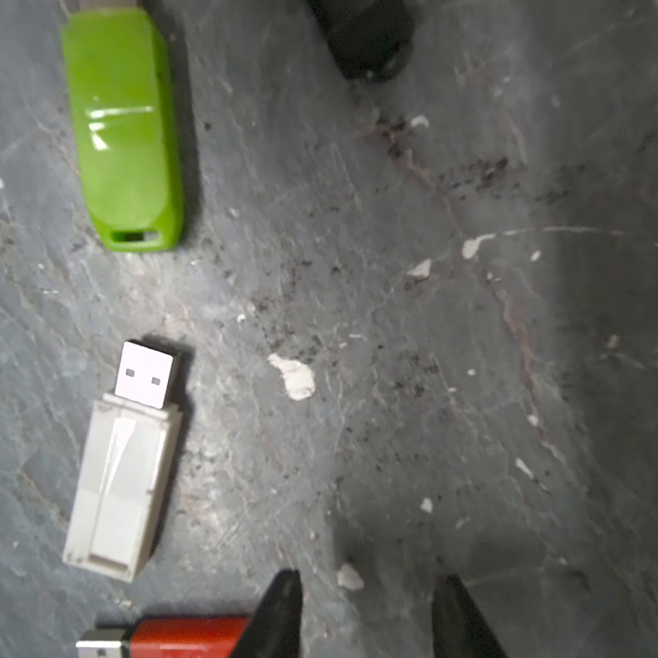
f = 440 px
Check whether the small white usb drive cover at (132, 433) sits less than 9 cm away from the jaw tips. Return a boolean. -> true
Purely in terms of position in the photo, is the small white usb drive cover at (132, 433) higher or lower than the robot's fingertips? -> higher
